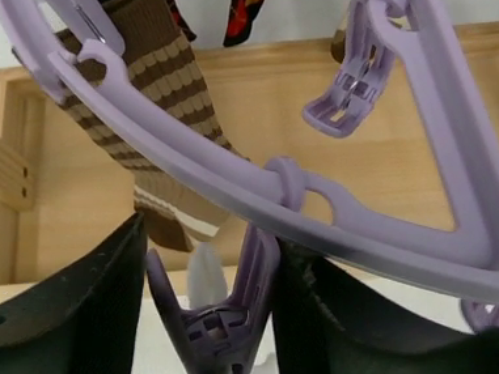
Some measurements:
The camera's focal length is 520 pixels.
Prompt: Tell me the sideways offset of the clip peg at (218, 324) relative to the end effector.
Response: 4 mm right

Prompt: What distance is the clip peg at (218, 324) from the camera at?
1: 81 mm
2: 129 mm
3: 208 mm
Response: 2

